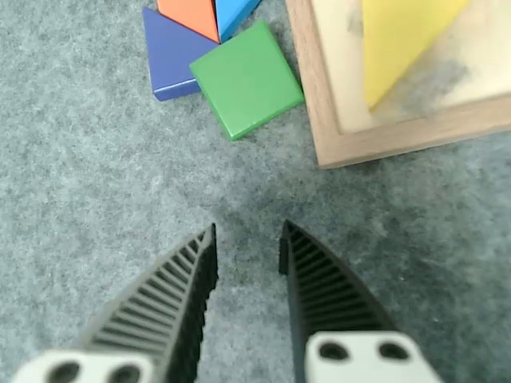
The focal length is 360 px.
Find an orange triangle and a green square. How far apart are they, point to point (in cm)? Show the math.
Orange triangle: pixel (194, 13), depth ≈ 16.2 cm
Green square: pixel (245, 77), depth ≈ 14.3 cm
Gap in the image plane ≈ 4.2 cm
Depth gap = 16.2 - 14.3 = 1.9 cm
Straight-line distance = sqrt(gap in the image plane^2 + depth gap^2) = sqrt(4.2^2 + 1.9^2) = 4.6 cm
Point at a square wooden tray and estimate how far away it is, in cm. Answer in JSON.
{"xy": [471, 120], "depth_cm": 12.3}
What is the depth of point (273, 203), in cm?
14.5
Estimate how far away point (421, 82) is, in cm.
13.5
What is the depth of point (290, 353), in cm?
13.6
